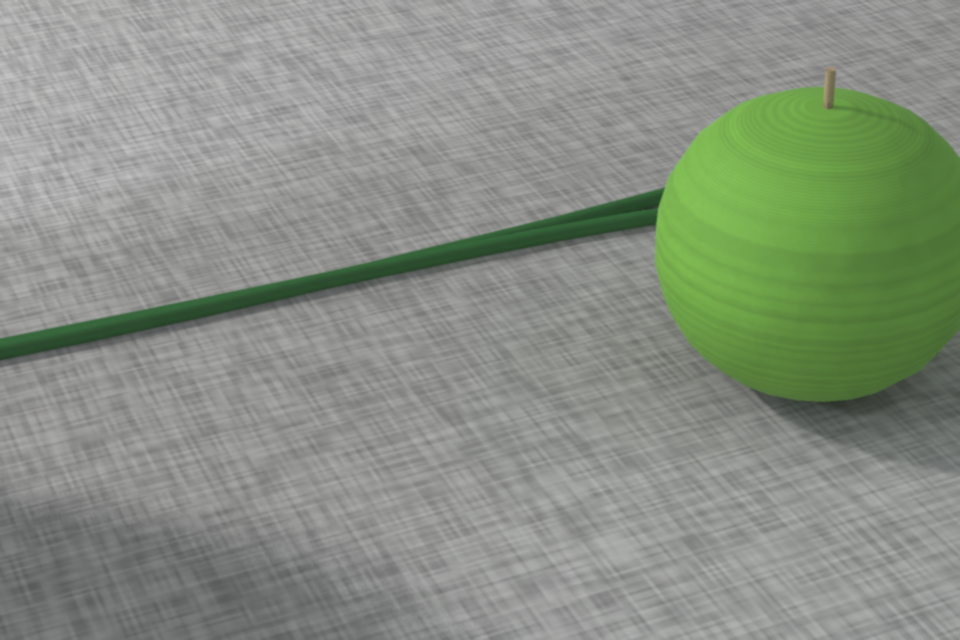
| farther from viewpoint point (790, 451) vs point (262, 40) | Point (262, 40). |
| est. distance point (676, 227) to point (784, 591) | 10 cm. |
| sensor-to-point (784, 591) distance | 46 cm. |
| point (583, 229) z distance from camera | 61 cm. |
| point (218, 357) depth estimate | 55 cm. |
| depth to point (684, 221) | 50 cm. |
